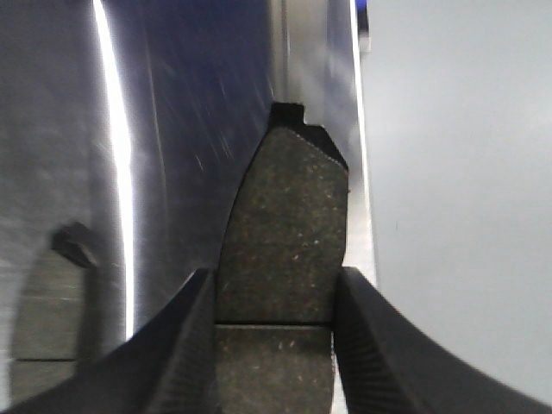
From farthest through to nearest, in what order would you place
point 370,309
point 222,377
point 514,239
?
point 514,239
point 222,377
point 370,309

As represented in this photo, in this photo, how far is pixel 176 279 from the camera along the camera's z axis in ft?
0.747

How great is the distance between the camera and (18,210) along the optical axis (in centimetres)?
23.5

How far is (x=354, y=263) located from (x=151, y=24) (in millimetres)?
178

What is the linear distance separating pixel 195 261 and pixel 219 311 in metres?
0.117

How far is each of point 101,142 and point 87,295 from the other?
3.27 inches

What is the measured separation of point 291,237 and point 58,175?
17.4cm

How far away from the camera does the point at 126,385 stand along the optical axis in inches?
2.59

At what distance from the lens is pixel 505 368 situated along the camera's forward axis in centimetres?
93.5

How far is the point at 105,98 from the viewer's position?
0.243 meters

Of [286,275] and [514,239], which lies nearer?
[286,275]

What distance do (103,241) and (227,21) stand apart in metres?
0.143

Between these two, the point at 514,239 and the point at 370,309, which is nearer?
the point at 370,309

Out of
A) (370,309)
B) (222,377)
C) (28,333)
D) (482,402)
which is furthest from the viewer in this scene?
(28,333)

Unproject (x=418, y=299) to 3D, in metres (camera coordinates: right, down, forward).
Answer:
(0.319, 0.237, 0.955)

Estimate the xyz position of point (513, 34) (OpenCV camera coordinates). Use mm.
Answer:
(554, -370, 998)

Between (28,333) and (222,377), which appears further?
(28,333)

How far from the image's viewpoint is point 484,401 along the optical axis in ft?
0.198

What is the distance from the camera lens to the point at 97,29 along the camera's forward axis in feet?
0.814

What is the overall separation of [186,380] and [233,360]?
0.037 metres

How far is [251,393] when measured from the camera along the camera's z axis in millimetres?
115

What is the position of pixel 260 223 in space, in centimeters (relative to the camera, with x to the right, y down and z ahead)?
(-0.4, 0.8, 11.9)

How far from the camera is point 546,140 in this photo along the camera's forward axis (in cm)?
81.3
